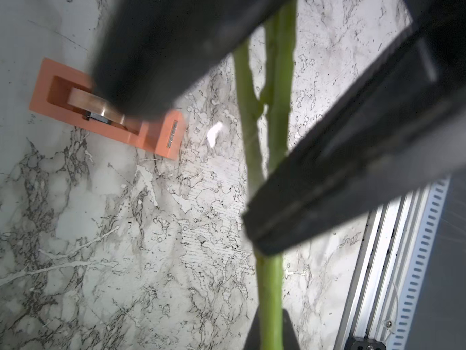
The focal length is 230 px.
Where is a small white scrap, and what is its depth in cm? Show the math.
Pixel: (214, 137)
Opposite edges: (208, 145), (219, 121)
Apparent size = sqrt((219 - 208)^2 + (145 - 121)^2) = 26 px
Real size ≈ 3.1 cm
Distance = focal length * real size / apparent size = 230 * 3.1 / 26 = 27.4 cm
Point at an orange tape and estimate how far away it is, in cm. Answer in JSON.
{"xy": [51, 99], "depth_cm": 19.1}
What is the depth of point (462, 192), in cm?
39.7
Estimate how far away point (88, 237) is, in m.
0.251
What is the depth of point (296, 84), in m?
0.302
